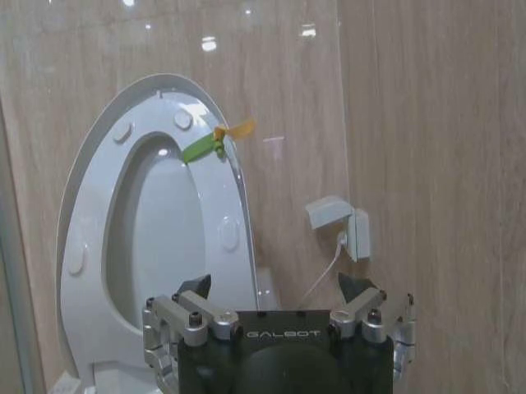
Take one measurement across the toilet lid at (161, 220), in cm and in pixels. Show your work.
True size: about 38.0 cm
Edges: (57, 233), (247, 210)
Size in pixels = sqrt((247 - 57)^2 + (233 - 210)^2) = 191 px
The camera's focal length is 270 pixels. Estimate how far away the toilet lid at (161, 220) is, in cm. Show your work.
Distance = focal length * true size / size in pixels = 270 * 38.0 / 191 = 53.7 cm
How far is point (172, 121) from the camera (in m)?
0.558
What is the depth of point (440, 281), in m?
0.422
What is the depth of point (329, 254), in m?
0.873
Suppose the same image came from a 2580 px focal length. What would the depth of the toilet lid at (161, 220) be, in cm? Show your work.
Distance = focal length * true size / size in pixels = 2580 * 38.0 / 191 = 513.3 cm
